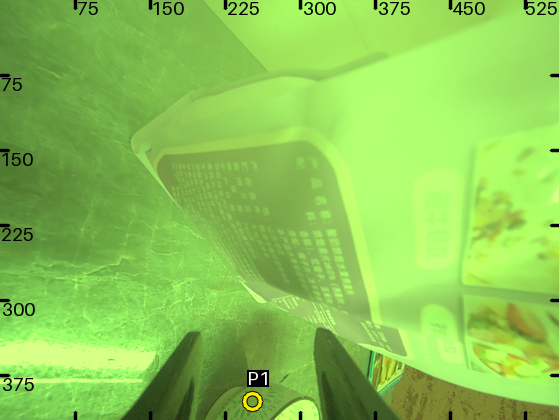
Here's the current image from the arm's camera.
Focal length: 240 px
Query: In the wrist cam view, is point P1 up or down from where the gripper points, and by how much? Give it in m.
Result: down by 0.108 m
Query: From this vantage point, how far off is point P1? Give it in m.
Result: 0.173 m
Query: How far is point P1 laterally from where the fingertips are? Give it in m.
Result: left by 0.004 m
